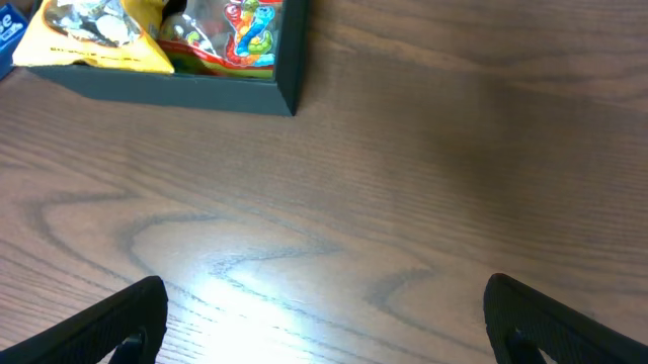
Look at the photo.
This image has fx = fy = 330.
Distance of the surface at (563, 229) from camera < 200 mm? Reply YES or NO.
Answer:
NO
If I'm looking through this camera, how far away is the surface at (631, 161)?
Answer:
roughly 279 mm
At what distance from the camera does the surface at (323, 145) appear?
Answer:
roughly 299 mm
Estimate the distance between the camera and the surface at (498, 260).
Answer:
roughly 277 mm
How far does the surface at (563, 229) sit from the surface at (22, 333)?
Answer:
roughly 487 mm
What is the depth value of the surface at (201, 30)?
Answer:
roughly 267 mm
